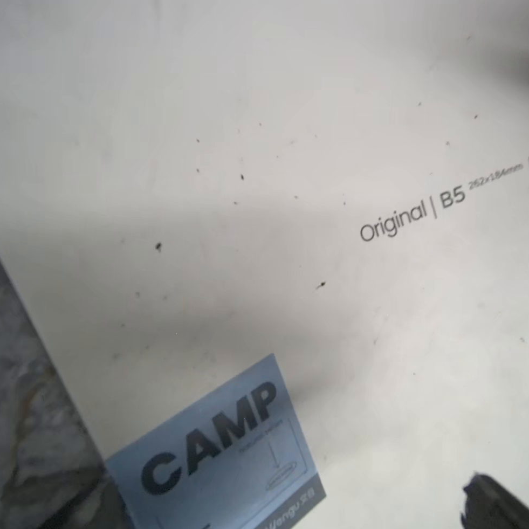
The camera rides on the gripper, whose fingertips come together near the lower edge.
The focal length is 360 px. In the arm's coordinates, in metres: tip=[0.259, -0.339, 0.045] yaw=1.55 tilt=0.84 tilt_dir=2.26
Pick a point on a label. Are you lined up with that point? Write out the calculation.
Label: at (216, 479)
Spot straight below the gripper: (237, 461)
Error right in the image ≈ -0.007 m
Error up in the image ≈ -0.003 m
Image right, in the arm's axes = (cos(yaw), sin(yaw)) = (cos(1.55), sin(1.55)) = (0.021, 1.000)
Image up, in the arm's axes = (-sin(yaw), cos(yaw)) = (-1.000, 0.021)
Move = error right × image right + error up × image up = -0.007 × (0.021, 1.000) + (-0.003) × (-1.000, 0.021) = (0.003, -0.007) m
Goal = tip + move = (0.259, -0.339) + (0.003, -0.007) = (0.262, -0.346) m
Distance to move = √(0.003² + (-0.007)²) = 0.008 m
Lined up (within 0.02 m)? 0.008 < 0.02, so yes
